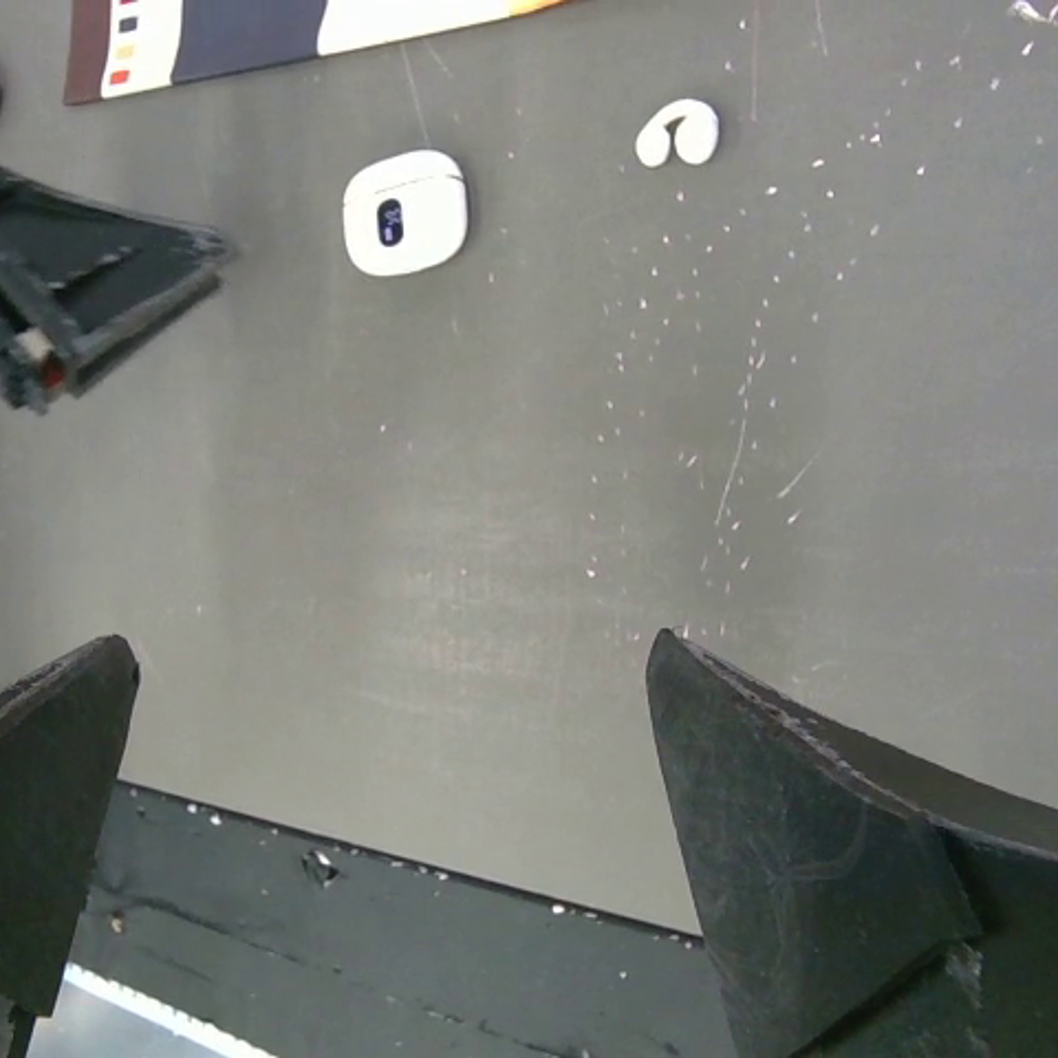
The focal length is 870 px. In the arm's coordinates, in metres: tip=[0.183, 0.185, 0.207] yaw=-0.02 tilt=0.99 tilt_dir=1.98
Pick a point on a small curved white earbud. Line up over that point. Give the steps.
Small curved white earbud: pixel (688, 126)
Spot straight below the gripper: (681, 587)
Offset right in the image ≈ 0.007 m
Offset up in the image ≈ 0.160 m
Image right, in the arm's axes = (cos(yaw), sin(yaw)) = (cos(-0.02), sin(-0.02)) = (1.000, -0.020)
Image up, in the arm's axes = (-sin(yaw), cos(yaw)) = (0.020, 1.000)
Move = offset right · image right + offset up · image up = 0.007 · (1.000, -0.020) + 0.160 · (0.020, 1.000) = (0.010, 0.160) m
Goal = tip + move = (0.183, 0.185) + (0.010, 0.160) = (0.193, 0.345) m
Distance to move = √(0.010² + 0.160²) = 0.160 m
Lined up already (within 0.02 m)? 0.160 ≥ 0.02, so no
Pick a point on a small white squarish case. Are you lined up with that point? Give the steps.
Small white squarish case: pixel (404, 208)
Spot straight below the gripper: (681, 587)
Offset right in the image ≈ -0.100 m
Offset up in the image ≈ 0.146 m
Image right, in the arm's axes = (cos(yaw), sin(yaw)) = (cos(-0.02), sin(-0.02)) = (1.000, -0.020)
Image up, in the arm's axes = (-sin(yaw), cos(yaw)) = (0.020, 1.000)
Move = offset right · image right + offset up · image up = -0.100 · (1.000, -0.020) + 0.146 · (0.020, 1.000) = (-0.097, 0.148) m
Goal = tip + move = (0.183, 0.185) + (-0.097, 0.148) = (0.086, 0.333) m
Distance to move = √((-0.097)² + 0.148²) = 0.177 m
Lined up (within 0.02 m)? 0.177 ≥ 0.02, so no
